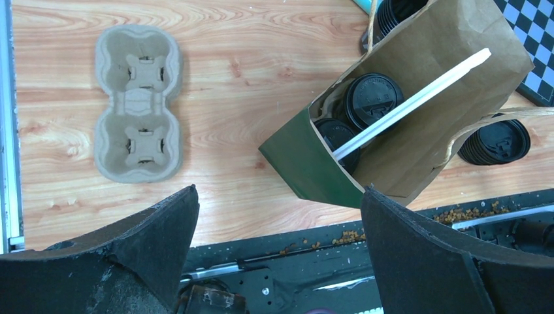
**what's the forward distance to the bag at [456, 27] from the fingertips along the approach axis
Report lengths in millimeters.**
213 mm

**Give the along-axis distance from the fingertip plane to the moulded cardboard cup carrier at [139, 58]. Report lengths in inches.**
11.7 in

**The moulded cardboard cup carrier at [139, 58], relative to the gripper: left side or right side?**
Left

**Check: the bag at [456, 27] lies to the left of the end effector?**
No

